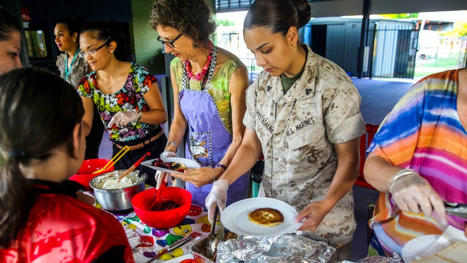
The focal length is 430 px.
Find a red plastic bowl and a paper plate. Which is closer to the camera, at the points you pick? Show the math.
Red plastic bowl: pixel (163, 215), depth ≈ 151.1 cm
Paper plate: pixel (251, 229), depth ≈ 130.0 cm
Comparison: 130.0 < 151.1
Answer: paper plate
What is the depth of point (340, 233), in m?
1.571
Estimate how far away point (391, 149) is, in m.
1.271
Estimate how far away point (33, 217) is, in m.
0.804
